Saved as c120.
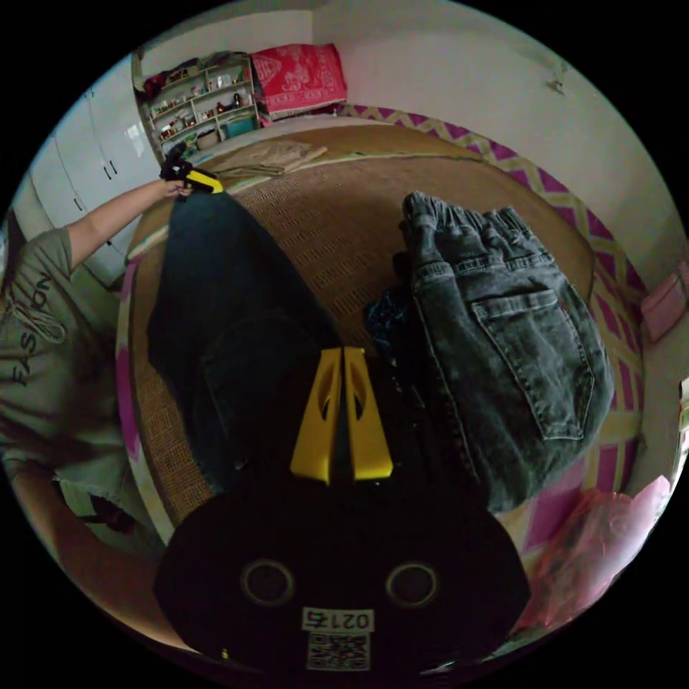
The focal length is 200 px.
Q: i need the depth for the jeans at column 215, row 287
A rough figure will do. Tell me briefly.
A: Depth: 0.36 m.
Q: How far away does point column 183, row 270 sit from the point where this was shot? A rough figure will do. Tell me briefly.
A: Roughly 0.39 m.
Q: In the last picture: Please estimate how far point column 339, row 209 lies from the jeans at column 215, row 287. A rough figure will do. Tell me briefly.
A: Roughly 0.37 m.
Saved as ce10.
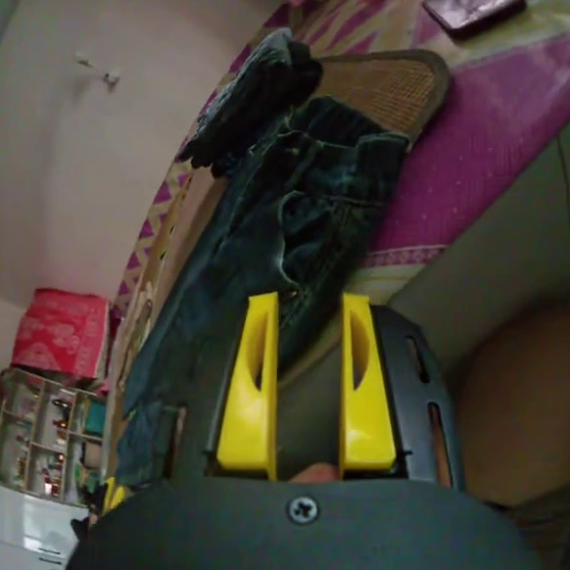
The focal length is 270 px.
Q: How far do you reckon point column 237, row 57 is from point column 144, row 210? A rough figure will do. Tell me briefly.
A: I'd say 1.55 m.
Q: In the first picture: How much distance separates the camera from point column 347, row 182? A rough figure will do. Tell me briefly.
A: The depth is 0.54 m.
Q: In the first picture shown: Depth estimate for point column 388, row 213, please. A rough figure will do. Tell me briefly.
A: I'd say 0.46 m.
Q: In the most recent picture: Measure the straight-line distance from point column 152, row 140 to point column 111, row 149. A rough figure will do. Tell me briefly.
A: roughly 0.38 m
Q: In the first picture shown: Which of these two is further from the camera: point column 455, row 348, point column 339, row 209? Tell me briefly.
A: My answer is point column 339, row 209.
